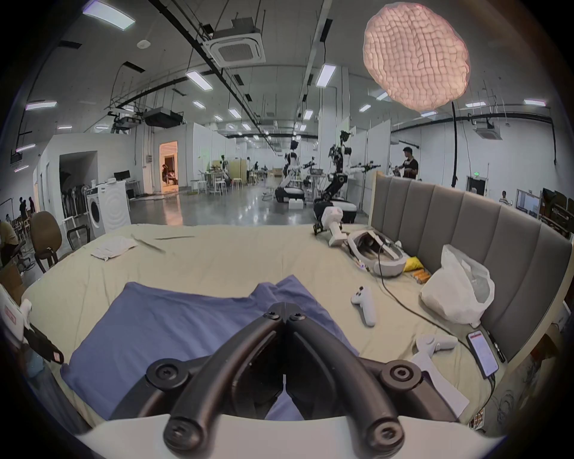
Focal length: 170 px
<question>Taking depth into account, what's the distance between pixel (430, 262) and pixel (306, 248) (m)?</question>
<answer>Roughly 0.554 m.</answer>
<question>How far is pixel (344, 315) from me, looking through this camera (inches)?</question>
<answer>Roughly 15.4 in.</answer>
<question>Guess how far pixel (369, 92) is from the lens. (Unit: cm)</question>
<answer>Roughly 471.0 cm.</answer>
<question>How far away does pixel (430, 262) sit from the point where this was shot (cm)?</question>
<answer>Roughly 51.9 cm.</answer>
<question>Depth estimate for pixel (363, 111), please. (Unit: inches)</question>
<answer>Roughly 214.6 in.</answer>
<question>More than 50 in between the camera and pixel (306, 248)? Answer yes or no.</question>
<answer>No.</answer>
